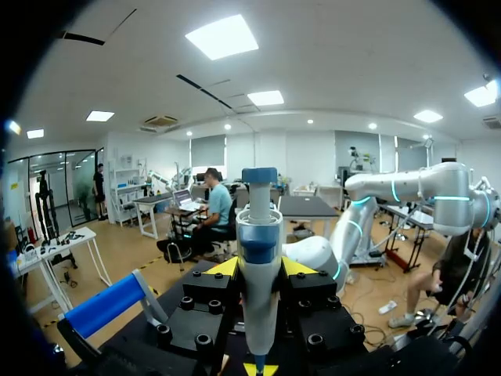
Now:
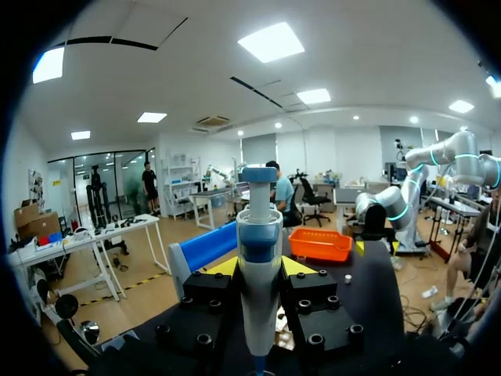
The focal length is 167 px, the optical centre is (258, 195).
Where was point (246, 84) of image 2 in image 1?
[194, 82]
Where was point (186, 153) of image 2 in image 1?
[133, 155]
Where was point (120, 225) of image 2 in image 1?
[61, 243]
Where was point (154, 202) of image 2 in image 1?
[103, 206]
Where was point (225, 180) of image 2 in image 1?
[166, 186]
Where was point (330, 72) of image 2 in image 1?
[286, 73]
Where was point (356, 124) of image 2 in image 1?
[310, 127]
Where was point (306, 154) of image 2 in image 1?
[255, 157]
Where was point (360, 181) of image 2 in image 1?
[310, 186]
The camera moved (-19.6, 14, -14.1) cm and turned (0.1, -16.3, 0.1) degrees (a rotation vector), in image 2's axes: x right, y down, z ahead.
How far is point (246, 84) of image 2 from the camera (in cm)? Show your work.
Match in image 1: (194, 82)
Lens distortion: too large to triangulate
Estimated depth ≈ 229.8 cm
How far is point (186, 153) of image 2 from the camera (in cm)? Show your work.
Match in image 1: (133, 155)
Lens distortion: too large to triangulate
Estimated depth ≈ 486.8 cm
